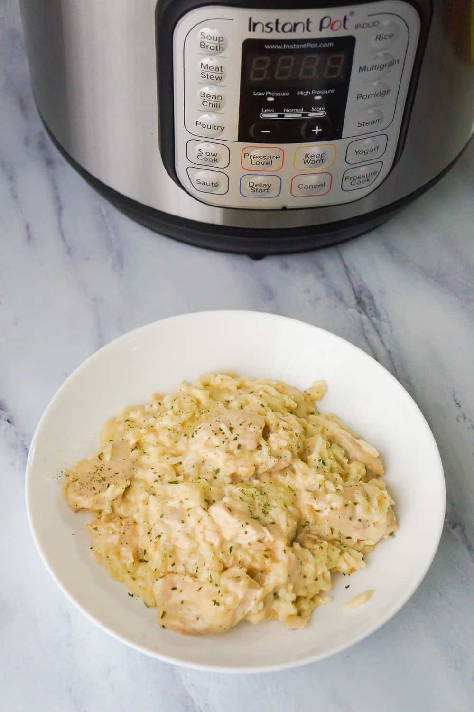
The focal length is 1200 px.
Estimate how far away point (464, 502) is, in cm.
72.3
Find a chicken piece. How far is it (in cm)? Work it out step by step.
Position in the image: (206, 602)
Edges: (157, 606), (263, 594)
Size in pixels = sqrt((263 - 157)**2 + (606 - 594)**2) = 107 px
Real size ~ 5.6 cm
Depth = focal length * real size / size in pixels = 1200 * 5.6 / 107 = 62.8 cm
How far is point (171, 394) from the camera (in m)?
0.740
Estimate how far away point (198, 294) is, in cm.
83.1
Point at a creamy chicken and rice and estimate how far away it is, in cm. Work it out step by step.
Position in the image: (233, 501)
Edges: (70, 504), (392, 501)
Size in pixels = sqrt((392 - 70)**2 + (504 - 501)**2) = 322 px
Real size ~ 18.2 cm
Depth = focal length * real size / size in pixels = 1200 * 18.2 / 322 = 67.8 cm
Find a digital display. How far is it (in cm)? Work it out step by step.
Position in the image: (296, 69)
Edges: (245, 70), (348, 67)
Size in pixels = sqrt((348 - 245)**2 + (70 - 67)**2) = 103 px
Real size ~ 5.8 cm
Depth = focal length * real size / size in pixels = 1200 * 5.8 / 103 = 67.6 cm
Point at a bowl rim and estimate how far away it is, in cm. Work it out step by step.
Position in the image: (201, 665)
Edges: (36, 428), (423, 576)
Size in pixels = sqrt((423 - 36)**2 + (576 - 428)**2) = 414 px
Real size ~ 21.4 cm
Depth = focal length * real size / size in pixels = 1200 * 21.4 / 414 = 62.0 cm
